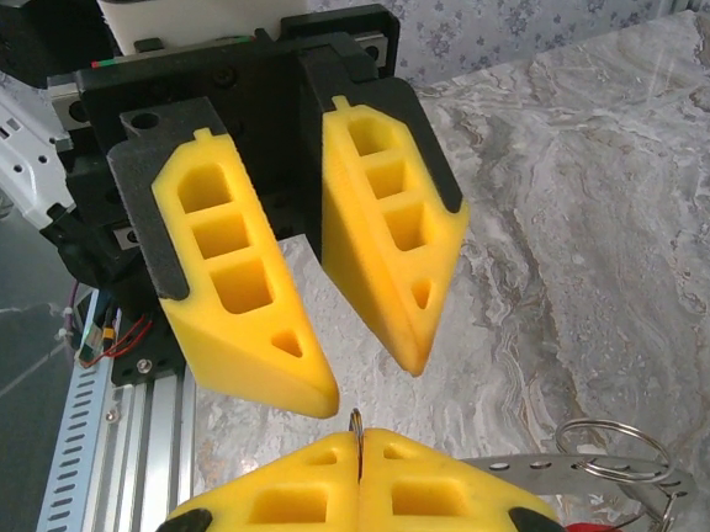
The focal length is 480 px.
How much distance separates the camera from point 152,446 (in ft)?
1.315

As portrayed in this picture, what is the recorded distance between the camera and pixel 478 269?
45.1cm

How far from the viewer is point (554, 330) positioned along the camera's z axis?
0.395 m

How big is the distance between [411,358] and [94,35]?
19.6 centimetres

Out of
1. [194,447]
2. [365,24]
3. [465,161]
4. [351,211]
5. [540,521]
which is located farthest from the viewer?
[465,161]

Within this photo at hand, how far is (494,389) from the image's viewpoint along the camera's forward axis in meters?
0.372

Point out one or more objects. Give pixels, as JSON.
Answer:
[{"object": "keyring", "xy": [612, 452]}, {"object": "strip", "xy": [538, 471]}]

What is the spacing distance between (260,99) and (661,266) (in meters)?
0.409

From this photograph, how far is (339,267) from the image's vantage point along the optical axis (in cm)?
13.7

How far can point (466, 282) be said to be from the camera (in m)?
0.443

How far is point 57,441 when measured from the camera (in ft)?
1.388

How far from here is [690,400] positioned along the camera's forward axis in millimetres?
337

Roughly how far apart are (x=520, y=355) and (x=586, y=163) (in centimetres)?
24.9

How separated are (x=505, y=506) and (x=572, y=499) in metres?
0.302

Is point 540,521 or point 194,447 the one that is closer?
point 540,521

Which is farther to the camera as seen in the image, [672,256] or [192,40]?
[672,256]

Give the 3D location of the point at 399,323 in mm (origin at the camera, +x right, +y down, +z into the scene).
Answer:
(10, 12, 105)

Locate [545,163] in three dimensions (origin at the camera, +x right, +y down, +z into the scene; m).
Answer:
(0.208, -0.112, 0.526)
